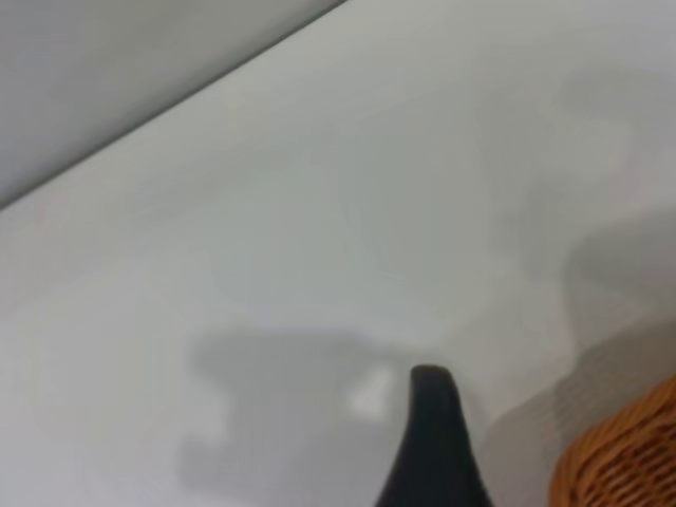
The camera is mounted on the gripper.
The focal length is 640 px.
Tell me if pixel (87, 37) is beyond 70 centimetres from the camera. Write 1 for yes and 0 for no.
0
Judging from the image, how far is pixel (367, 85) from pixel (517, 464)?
about 24.2 centimetres
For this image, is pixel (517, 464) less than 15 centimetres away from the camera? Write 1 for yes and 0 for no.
0
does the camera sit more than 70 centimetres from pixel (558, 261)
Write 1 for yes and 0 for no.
0
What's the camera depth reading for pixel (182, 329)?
about 36.9 centimetres
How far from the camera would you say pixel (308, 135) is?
about 39.7 centimetres
